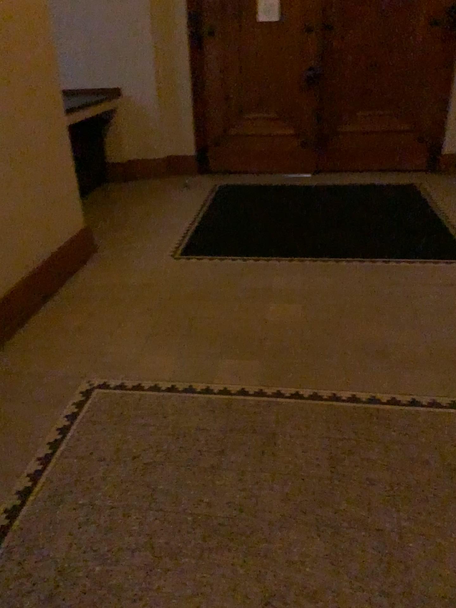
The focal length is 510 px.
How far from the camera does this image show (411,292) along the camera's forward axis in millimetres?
3027

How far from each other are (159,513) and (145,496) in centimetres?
9

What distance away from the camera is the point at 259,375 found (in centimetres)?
233

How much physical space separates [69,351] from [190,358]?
0.62m

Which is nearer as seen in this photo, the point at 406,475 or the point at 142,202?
the point at 406,475

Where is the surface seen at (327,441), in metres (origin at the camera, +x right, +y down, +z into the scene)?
(0.38, 0.55, 1.92)

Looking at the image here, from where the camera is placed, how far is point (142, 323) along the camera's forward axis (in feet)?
9.21

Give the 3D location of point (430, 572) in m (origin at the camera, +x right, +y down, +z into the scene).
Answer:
(0.58, 0.79, 1.45)

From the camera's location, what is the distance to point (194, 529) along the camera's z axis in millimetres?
1596

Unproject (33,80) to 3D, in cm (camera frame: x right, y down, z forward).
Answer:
(-112, -125, 292)

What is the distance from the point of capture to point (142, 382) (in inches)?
91.2

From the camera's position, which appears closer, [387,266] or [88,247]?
[387,266]

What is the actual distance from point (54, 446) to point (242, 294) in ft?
4.85

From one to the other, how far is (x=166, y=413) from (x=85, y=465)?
15.5 inches

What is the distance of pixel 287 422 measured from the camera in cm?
203

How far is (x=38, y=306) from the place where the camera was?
2975 mm

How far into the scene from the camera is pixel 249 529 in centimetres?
159

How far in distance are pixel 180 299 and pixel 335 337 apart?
3.17 feet

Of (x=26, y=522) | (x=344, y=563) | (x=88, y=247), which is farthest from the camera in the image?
(x=88, y=247)

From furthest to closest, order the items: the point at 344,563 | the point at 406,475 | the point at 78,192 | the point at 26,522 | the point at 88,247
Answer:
the point at 78,192 > the point at 88,247 > the point at 406,475 > the point at 26,522 > the point at 344,563

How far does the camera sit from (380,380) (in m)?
2.26

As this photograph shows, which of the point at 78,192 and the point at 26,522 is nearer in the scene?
the point at 26,522

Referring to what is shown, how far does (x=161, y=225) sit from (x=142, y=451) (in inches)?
104
